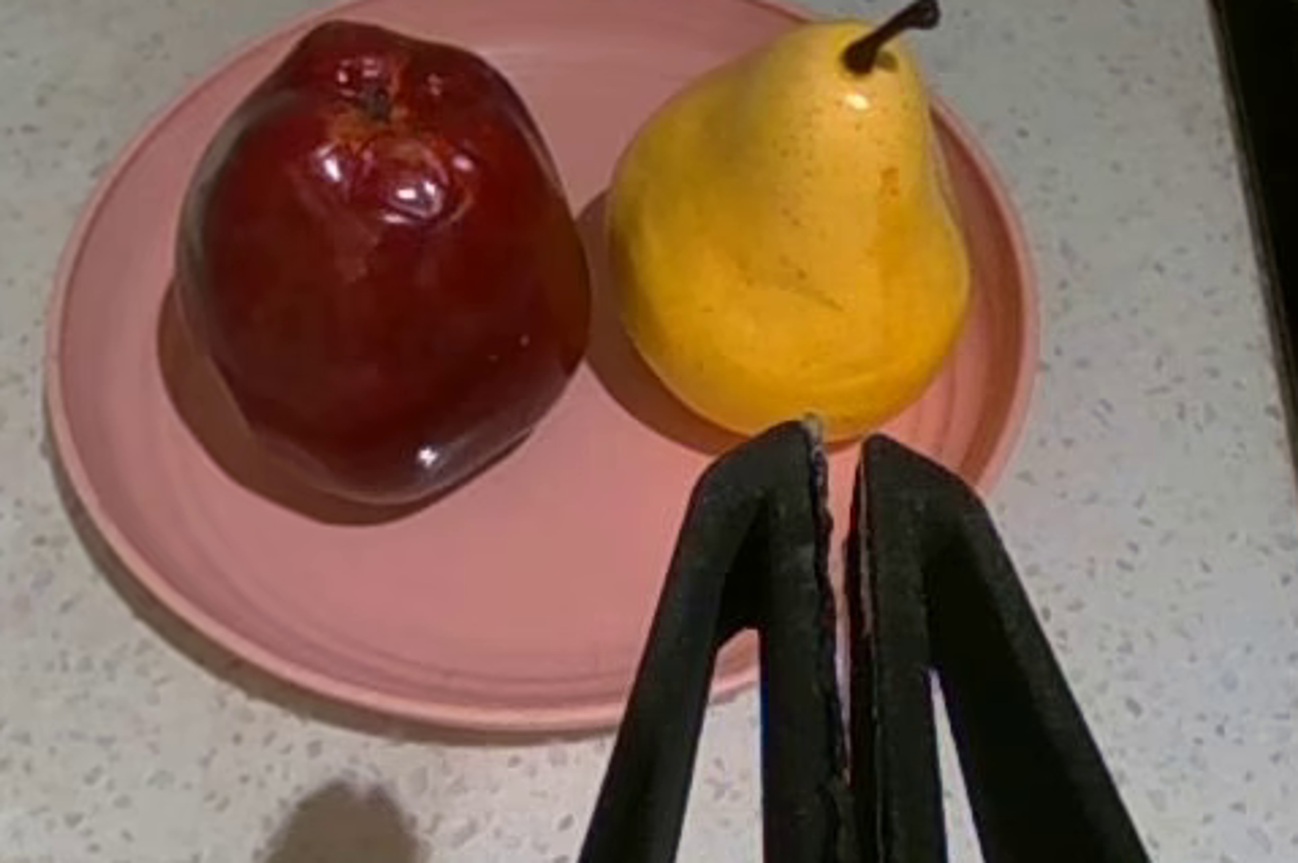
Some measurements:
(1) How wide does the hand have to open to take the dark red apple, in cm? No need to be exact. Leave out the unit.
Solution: 7
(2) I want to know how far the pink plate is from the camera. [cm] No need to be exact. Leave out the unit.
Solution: 32
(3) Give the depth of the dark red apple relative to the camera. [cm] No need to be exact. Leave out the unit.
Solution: 28
